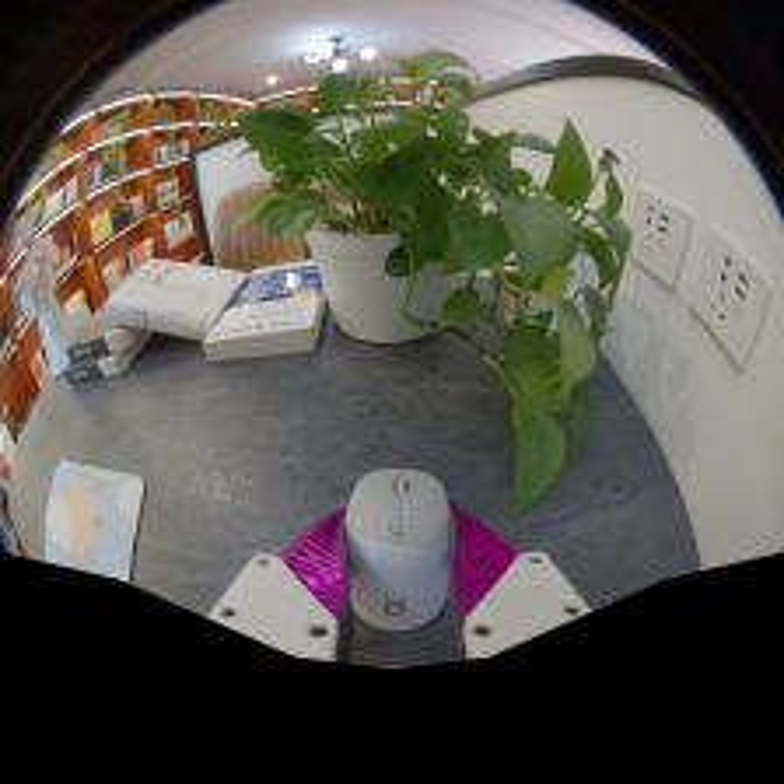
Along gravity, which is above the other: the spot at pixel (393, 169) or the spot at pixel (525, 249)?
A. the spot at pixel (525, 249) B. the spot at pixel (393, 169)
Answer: B
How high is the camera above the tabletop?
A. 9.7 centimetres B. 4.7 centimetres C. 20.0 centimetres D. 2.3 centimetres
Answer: C
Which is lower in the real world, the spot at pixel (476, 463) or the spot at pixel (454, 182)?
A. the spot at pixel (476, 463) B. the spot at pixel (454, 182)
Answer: A
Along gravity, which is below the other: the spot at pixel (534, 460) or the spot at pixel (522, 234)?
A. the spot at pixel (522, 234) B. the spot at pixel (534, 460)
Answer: B
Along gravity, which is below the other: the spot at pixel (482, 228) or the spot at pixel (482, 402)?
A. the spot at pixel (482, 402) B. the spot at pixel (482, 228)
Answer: A
